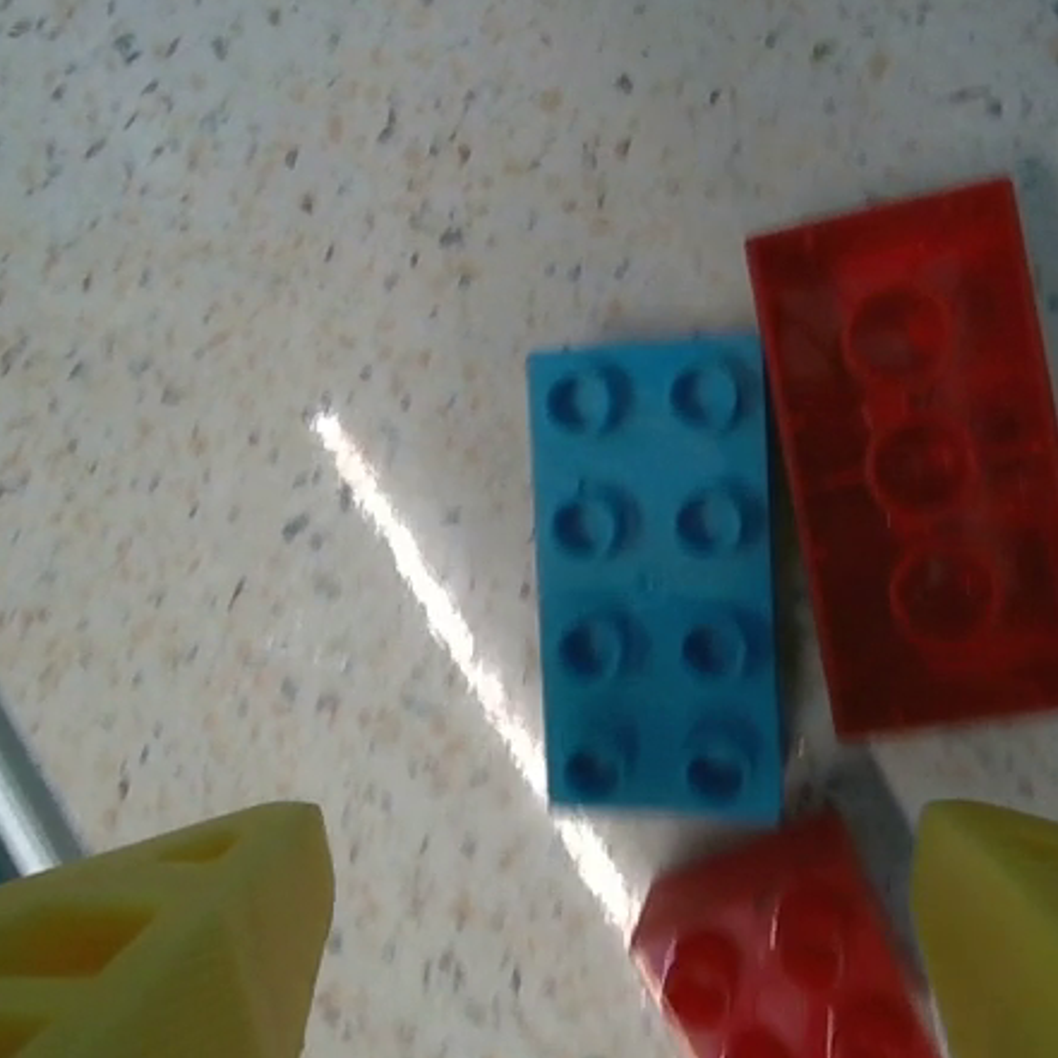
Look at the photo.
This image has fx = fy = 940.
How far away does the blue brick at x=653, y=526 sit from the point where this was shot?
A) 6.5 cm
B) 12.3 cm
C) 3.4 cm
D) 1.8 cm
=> B)
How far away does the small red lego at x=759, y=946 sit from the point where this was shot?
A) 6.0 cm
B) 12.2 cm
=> B)
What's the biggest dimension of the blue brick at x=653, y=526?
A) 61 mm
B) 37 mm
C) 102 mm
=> A)
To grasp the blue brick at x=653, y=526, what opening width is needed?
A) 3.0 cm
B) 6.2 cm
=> A)
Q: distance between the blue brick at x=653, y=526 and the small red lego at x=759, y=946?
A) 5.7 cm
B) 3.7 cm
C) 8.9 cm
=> A)
